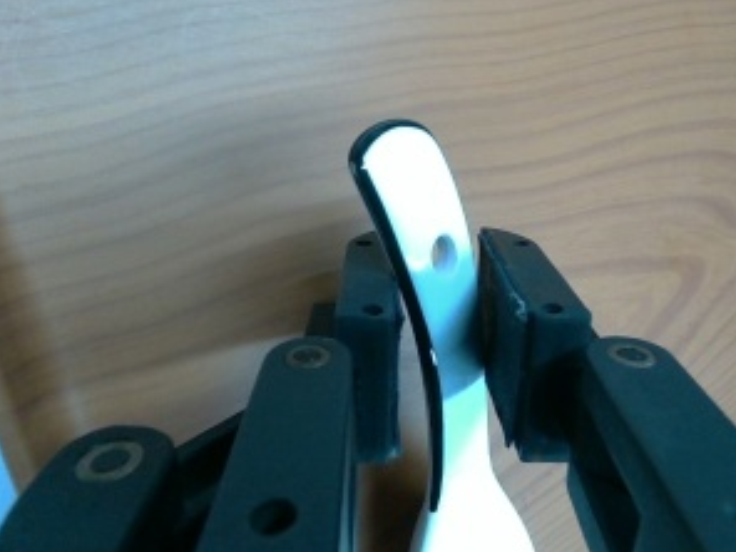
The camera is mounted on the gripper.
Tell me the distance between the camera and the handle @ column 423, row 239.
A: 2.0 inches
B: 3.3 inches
B: 3.3 inches
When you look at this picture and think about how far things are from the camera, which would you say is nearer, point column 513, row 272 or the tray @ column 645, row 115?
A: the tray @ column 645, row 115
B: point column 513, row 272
B: point column 513, row 272
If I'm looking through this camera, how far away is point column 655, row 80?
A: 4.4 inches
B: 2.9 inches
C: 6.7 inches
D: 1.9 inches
C: 6.7 inches
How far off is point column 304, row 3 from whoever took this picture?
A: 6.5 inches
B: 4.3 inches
B: 4.3 inches
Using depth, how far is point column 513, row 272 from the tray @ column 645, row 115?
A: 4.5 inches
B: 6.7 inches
A: 4.5 inches
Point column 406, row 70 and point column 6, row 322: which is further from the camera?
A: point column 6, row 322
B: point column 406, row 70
B: point column 406, row 70
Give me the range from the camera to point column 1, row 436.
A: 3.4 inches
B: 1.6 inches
A: 3.4 inches
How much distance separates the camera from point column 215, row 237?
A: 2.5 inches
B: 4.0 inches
B: 4.0 inches
